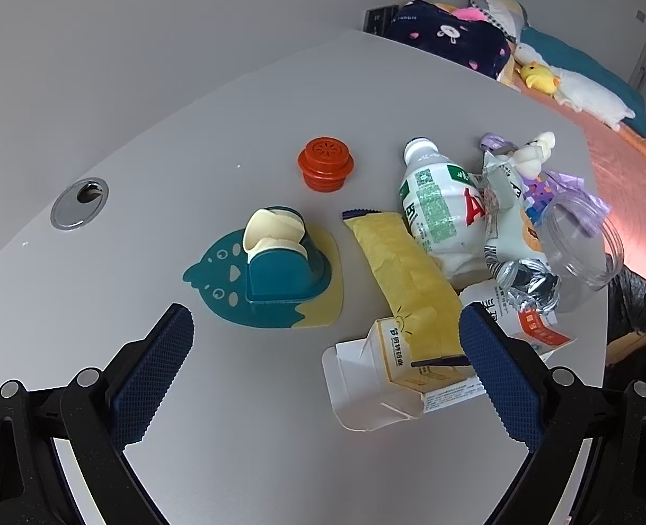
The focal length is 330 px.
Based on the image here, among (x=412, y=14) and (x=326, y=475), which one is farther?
(x=412, y=14)

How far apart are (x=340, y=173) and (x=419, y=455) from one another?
0.202m

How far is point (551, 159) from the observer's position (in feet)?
1.094

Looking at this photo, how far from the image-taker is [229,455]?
0.150 meters

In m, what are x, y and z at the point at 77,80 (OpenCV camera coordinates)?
(-0.215, -0.148, 0.190)

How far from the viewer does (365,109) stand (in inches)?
13.35

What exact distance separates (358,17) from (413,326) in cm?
62.8

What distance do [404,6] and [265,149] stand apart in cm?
64.1

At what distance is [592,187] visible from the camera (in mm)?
314

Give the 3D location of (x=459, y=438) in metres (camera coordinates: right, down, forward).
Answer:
(0.080, 0.107, 0.163)

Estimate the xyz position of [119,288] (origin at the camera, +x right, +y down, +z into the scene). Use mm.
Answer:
(-141, 22, 195)

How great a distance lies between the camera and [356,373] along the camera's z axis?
0.589ft

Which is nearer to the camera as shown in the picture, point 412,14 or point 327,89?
point 327,89

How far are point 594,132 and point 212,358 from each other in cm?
166.9

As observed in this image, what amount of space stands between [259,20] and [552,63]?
174.4 centimetres

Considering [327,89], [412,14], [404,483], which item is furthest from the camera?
[412,14]

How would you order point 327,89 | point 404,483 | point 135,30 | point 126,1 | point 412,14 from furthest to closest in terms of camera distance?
point 412,14
point 327,89
point 135,30
point 126,1
point 404,483

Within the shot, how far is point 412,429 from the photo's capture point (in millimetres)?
166

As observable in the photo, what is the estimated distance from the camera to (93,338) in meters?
0.173

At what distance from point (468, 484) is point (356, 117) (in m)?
0.346

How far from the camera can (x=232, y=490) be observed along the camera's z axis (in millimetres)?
139

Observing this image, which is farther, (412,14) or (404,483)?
(412,14)

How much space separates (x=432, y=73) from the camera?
426 mm
